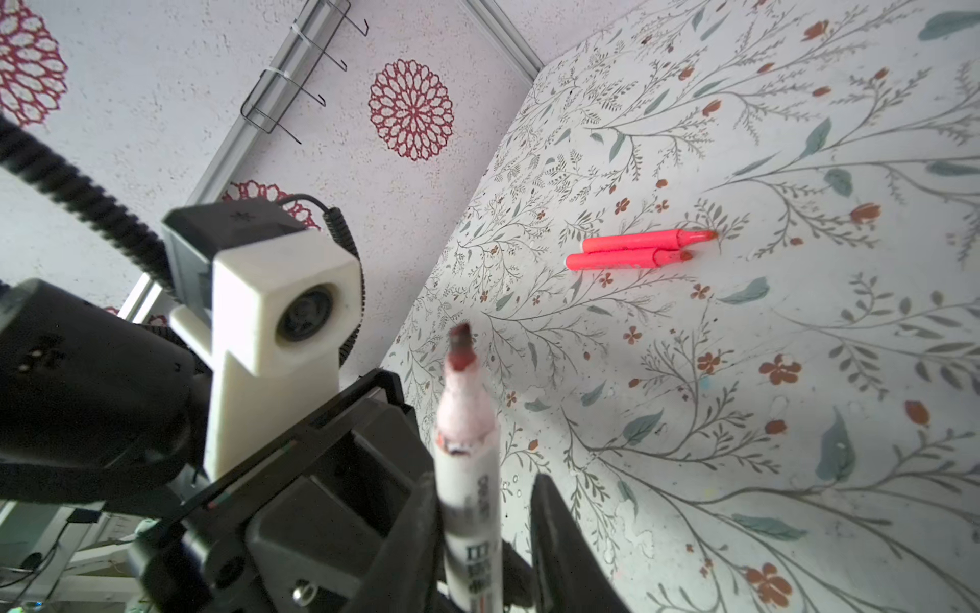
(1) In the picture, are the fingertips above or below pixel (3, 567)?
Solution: above
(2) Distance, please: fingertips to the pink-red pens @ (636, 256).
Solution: 23.7 cm
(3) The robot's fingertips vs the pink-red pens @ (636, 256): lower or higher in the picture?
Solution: lower
